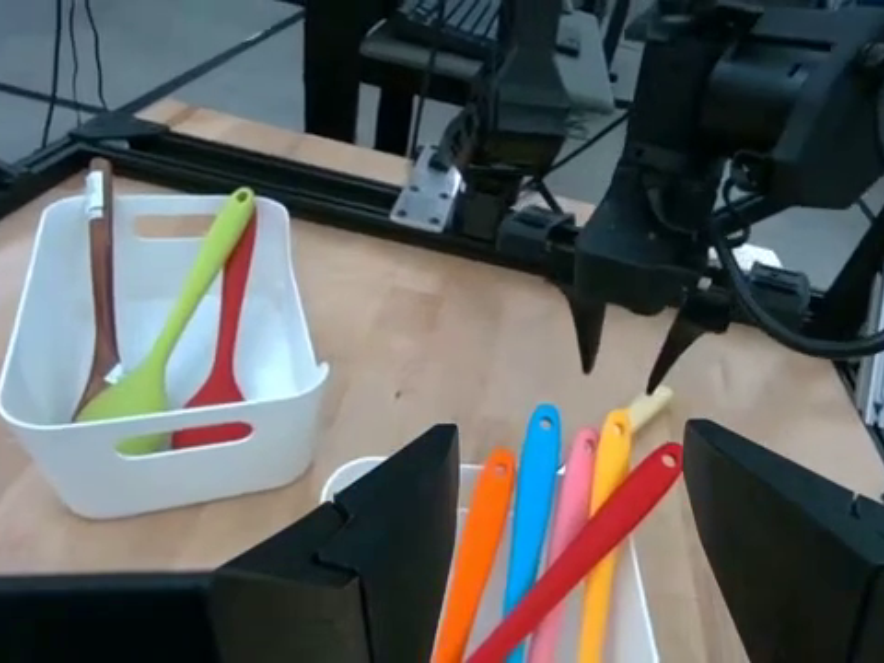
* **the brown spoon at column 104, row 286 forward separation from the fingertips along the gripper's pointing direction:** 0.239 meters
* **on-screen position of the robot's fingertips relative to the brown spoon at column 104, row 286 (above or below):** below
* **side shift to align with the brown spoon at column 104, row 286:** 0.250 meters left
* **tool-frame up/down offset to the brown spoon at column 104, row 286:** 0.035 meters down
